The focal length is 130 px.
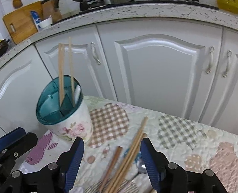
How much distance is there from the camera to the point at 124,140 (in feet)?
0.972

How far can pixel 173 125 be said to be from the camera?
29.5 centimetres

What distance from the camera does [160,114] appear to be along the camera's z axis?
13.00 inches

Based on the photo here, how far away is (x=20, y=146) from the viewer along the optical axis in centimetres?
10.5

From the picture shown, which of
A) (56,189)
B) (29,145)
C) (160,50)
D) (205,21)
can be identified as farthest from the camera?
(160,50)

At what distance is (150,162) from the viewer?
0.283 ft

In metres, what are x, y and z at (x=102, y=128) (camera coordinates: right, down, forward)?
(-0.042, 0.085, 0.333)

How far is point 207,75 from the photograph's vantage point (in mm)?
395

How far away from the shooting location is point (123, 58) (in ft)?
1.657

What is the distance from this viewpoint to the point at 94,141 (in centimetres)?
30.7

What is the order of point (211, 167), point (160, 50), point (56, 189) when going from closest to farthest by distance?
point (56, 189)
point (211, 167)
point (160, 50)

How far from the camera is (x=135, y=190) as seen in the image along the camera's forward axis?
0.670 feet

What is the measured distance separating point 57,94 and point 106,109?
148 mm

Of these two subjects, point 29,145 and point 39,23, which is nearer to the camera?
point 29,145

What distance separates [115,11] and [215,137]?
1.483ft

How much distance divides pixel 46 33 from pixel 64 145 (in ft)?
1.707

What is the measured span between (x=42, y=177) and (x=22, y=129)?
0.428 ft

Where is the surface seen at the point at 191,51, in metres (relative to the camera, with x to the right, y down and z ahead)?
(0.244, -0.154, 0.372)

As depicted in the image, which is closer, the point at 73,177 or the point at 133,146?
the point at 73,177

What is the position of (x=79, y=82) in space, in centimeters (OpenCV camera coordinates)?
(-21.9, -8.3, 70.9)

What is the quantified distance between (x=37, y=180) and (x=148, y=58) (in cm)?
47.5

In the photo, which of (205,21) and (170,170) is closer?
(170,170)

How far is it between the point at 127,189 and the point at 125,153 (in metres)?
0.083
